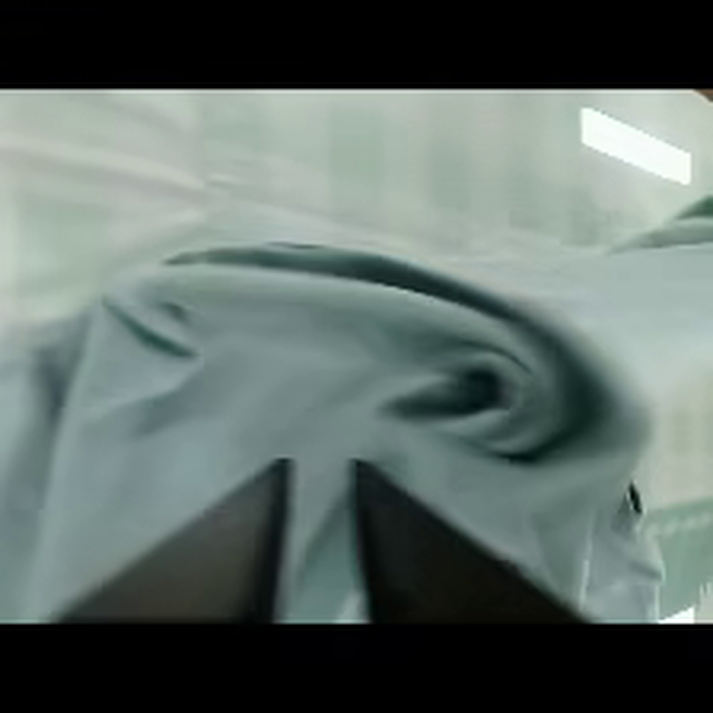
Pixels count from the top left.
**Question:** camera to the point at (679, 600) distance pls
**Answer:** That's 0.645 m.

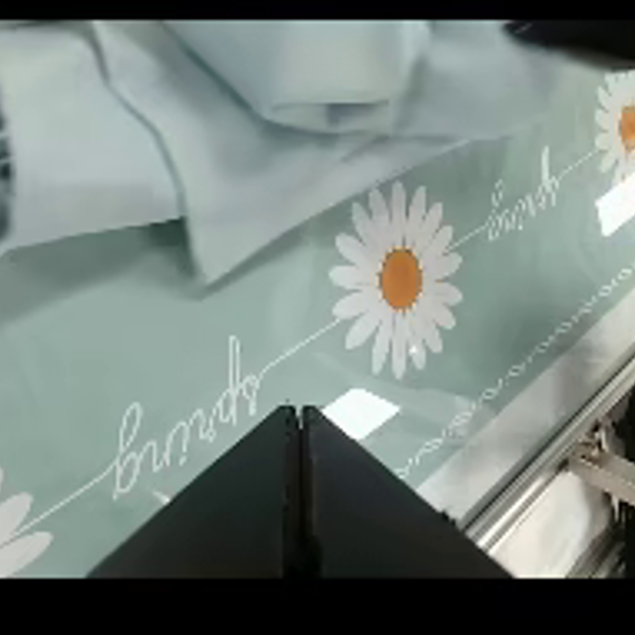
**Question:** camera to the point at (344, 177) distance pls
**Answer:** That's 0.457 m.

